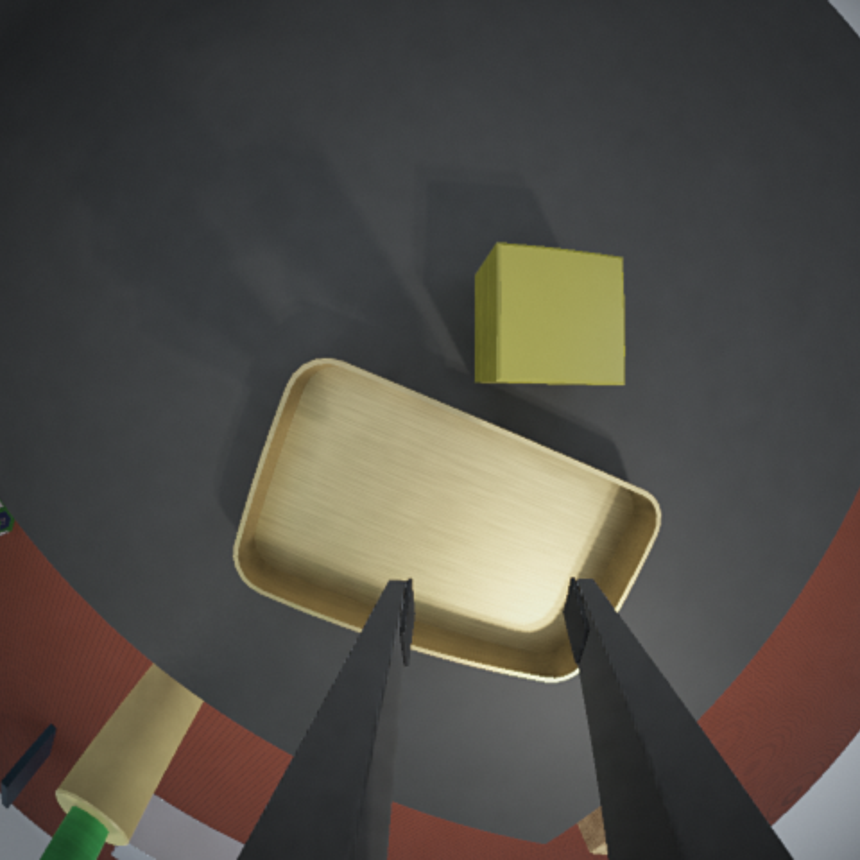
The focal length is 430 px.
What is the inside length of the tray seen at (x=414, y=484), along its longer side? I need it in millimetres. 181
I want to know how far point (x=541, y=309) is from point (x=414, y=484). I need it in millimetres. 101
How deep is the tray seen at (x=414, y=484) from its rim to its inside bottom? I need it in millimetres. 25
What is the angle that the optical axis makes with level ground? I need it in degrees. 83
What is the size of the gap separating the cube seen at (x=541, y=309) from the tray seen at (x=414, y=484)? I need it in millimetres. 15
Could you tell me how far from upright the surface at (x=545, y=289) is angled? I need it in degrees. 90
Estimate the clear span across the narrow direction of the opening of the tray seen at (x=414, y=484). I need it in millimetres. 107
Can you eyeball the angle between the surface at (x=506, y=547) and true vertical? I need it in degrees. 90
